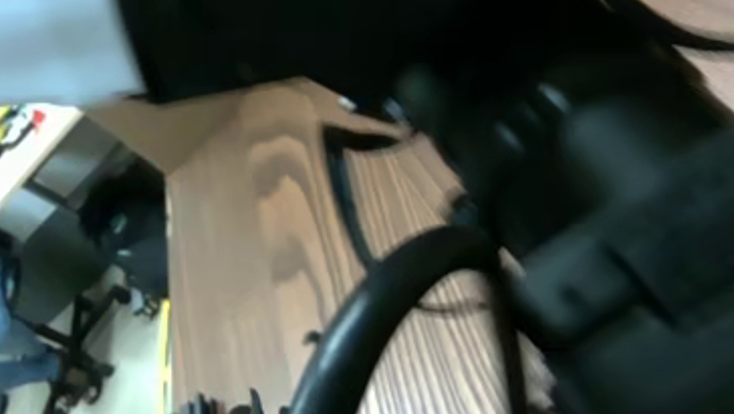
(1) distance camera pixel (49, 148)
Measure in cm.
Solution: Depth: 185.4cm.
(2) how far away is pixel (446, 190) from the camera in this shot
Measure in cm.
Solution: It's about 48.9cm away.
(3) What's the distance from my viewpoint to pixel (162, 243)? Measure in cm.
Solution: Pixel (162, 243) sits about 201.0cm away.
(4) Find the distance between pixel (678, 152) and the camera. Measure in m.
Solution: That's 0.131m.
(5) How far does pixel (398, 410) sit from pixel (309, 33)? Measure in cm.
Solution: Straight line: 32.6cm.
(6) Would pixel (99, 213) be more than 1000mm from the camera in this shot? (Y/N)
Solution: Y
